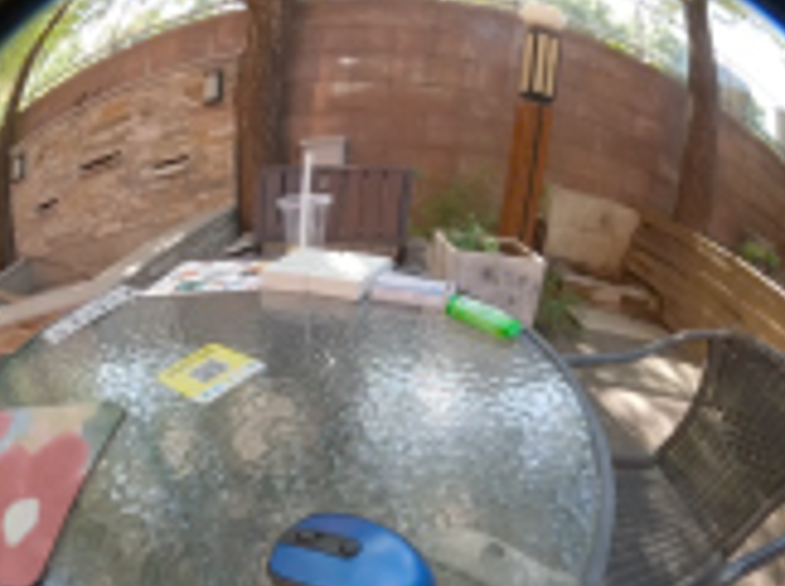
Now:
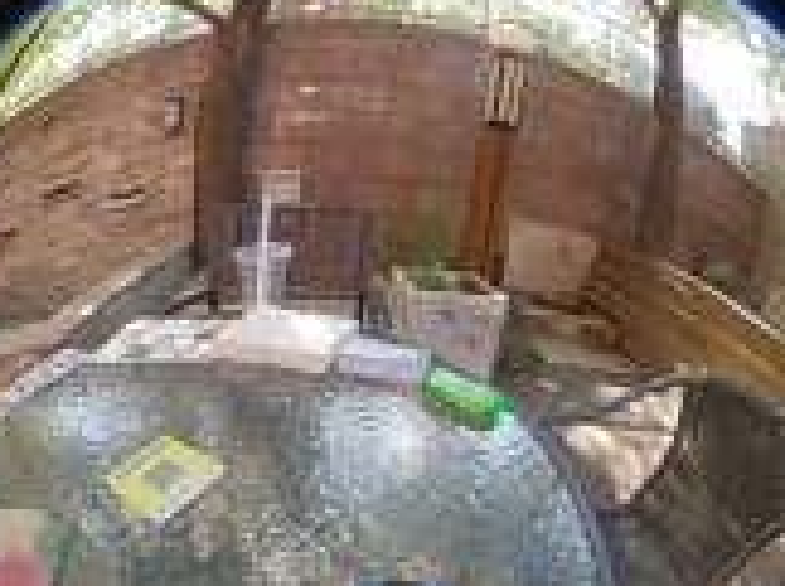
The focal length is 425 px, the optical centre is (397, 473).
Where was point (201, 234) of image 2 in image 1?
[244, 200]
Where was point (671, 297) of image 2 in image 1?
[709, 272]
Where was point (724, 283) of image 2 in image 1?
[761, 261]
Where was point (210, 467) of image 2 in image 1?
[252, 363]
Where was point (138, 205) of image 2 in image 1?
[180, 172]
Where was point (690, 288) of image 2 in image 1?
[728, 263]
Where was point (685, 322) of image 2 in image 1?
[722, 296]
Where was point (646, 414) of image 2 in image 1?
[683, 385]
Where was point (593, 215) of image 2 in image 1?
[633, 188]
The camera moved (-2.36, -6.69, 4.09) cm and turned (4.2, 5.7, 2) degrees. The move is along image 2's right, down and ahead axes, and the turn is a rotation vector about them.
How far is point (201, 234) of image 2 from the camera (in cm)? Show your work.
Match in image 1: (244, 200)
Lens distortion: too large to triangulate
Estimated depth ≈ 245.5 cm
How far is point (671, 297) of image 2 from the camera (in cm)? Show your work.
Match in image 1: (709, 272)
Lens distortion: too large to triangulate
Estimated depth ≈ 225.5 cm
